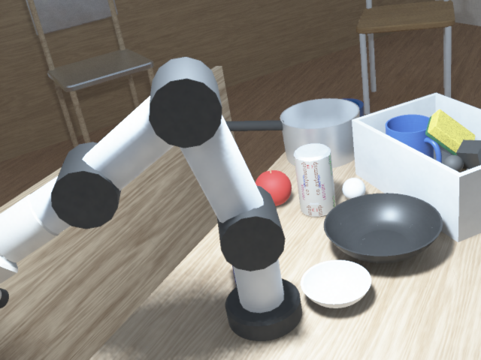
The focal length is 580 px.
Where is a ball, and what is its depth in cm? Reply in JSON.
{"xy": [353, 188], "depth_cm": 107.5}
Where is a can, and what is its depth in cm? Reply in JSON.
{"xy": [315, 179], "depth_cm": 102.9}
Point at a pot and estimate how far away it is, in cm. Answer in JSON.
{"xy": [313, 118], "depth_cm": 135.2}
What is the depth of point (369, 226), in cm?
100.6
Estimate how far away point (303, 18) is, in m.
3.815
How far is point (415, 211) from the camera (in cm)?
98.4
